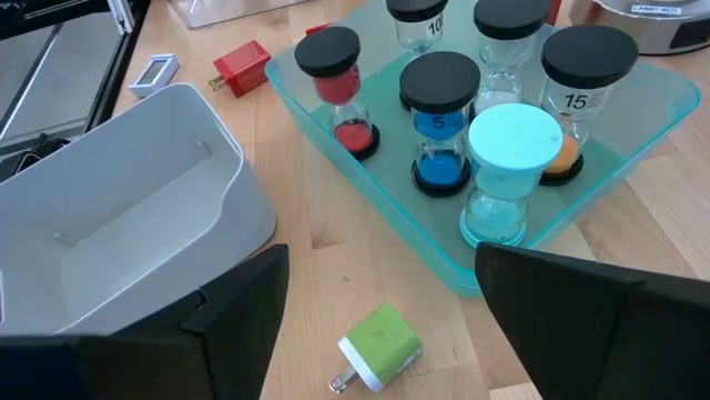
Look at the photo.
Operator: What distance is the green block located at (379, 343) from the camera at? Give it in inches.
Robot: Approximately 7.9 in.
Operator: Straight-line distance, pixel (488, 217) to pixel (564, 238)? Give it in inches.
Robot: Approximately 2.5 in.
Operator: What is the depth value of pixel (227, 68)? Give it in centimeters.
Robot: Approximately 39.2 cm.
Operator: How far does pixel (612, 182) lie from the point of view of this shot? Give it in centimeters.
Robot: Approximately 22.3 cm.
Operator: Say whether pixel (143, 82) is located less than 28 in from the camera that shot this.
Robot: Yes.
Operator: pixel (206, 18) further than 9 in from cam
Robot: Yes.
